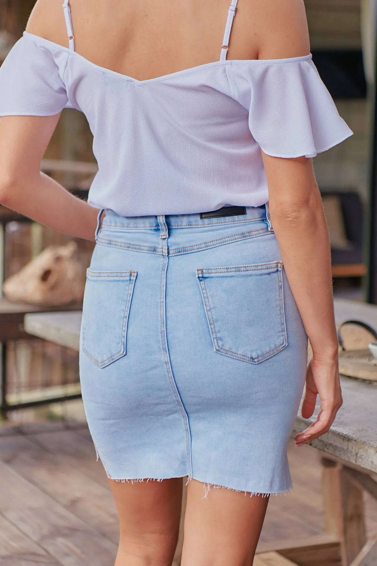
Compute the depth of the ruffled sleeve seen at (292, 110) in camera coordinates. Answer in a sentence. Answer: Seen from the camera, the ruffled sleeve seen at (292, 110) lies at a depth of 1.73 m.
